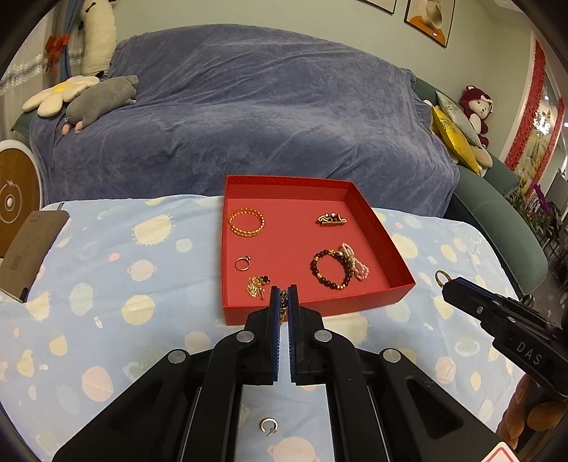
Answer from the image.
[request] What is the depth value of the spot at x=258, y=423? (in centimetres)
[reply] 15.8 cm.
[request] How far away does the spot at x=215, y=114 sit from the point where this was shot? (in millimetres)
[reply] 727 mm.
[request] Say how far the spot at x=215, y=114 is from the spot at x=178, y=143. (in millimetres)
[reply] 192 mm.
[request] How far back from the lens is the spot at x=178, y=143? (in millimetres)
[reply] 660 mm.
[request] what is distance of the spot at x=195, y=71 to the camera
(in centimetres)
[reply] 82.1 cm.
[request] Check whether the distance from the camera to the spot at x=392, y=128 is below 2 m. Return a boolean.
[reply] True
